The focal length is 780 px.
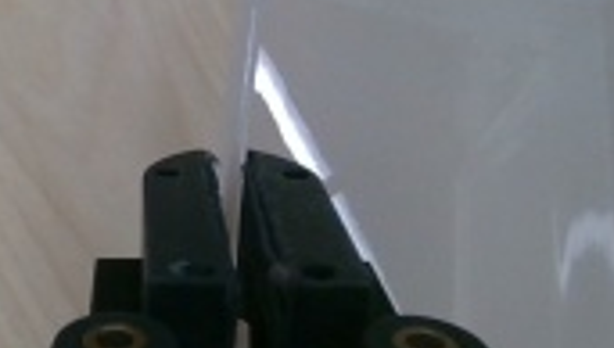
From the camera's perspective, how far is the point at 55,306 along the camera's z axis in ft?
0.47

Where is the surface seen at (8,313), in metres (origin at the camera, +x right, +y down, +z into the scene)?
(-0.056, 0.027, 0.141)

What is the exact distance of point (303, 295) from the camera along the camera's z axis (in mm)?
76

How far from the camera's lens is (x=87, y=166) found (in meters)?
0.15

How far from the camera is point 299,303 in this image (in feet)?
0.25

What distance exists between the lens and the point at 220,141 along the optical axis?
0.17m

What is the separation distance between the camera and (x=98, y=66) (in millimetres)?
163

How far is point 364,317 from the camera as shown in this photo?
78 millimetres

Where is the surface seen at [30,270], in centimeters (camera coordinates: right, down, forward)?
(-5.3, 1.9, 14.5)

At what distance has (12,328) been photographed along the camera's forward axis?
140 millimetres

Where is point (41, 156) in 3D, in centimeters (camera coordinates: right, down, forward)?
(-5.4, -0.4, 15.3)

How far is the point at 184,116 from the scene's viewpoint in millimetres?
166
